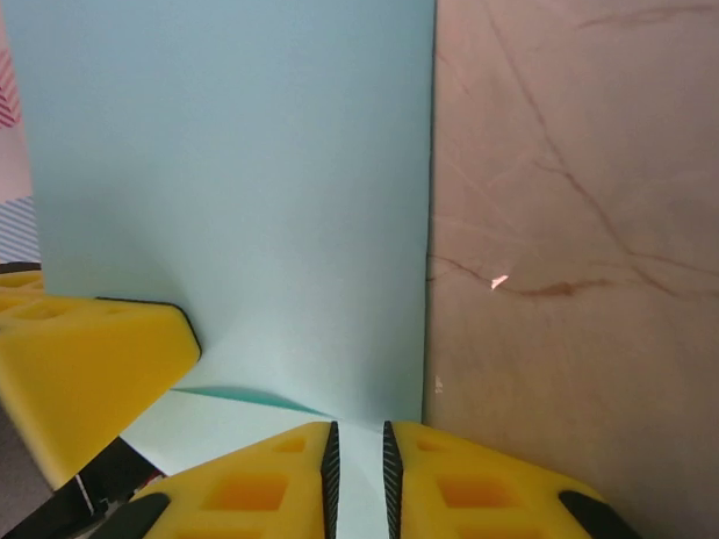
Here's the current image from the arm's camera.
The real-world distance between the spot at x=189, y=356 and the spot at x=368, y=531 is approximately 0.06m.
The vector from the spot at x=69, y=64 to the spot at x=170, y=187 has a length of 0.04m.
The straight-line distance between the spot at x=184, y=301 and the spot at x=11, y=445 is 0.04m.
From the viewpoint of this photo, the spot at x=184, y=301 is 0.11m away.
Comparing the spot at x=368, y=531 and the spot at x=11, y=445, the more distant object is the spot at x=368, y=531.
